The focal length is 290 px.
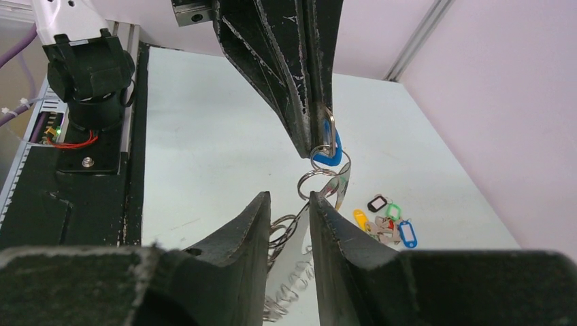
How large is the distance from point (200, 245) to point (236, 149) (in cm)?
44.2

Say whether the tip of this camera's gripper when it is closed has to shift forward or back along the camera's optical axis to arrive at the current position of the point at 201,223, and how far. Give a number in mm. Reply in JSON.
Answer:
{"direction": "forward", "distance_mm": 260}

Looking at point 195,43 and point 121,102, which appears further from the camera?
point 195,43

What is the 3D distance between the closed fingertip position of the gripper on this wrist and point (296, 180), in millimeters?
366

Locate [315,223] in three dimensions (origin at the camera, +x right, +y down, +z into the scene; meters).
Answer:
(0.010, 0.024, 0.119)

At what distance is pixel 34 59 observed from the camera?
0.49 meters

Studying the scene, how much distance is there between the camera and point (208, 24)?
67.9cm

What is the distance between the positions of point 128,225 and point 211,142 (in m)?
0.19

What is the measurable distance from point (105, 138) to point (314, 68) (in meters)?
0.42

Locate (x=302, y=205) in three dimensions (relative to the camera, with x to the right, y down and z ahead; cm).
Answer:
(1.9, 6.8, 48.5)

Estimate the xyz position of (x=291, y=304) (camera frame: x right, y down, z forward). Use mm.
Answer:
(1, 183, 380)

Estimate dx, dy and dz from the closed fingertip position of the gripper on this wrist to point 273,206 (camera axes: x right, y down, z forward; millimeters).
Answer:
(-27, 50, 316)

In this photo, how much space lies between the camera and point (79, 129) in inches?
16.65

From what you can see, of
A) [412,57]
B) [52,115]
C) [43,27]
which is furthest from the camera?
[412,57]

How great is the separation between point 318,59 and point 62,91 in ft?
1.21

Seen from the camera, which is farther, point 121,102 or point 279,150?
point 279,150

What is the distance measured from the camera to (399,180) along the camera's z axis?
0.61 metres

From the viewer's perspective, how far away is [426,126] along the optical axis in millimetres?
784

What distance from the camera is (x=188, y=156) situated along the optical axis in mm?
474

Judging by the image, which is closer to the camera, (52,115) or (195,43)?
(52,115)

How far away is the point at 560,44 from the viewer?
0.55 metres

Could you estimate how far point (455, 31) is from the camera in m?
0.74

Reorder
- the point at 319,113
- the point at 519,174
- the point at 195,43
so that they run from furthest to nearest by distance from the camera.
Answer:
1. the point at 195,43
2. the point at 519,174
3. the point at 319,113

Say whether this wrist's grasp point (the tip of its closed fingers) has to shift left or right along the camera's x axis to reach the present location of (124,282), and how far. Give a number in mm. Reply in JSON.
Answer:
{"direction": "left", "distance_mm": 18}

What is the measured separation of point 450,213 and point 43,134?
0.71 m

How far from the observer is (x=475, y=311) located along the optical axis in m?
0.03

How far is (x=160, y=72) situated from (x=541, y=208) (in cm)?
80.2
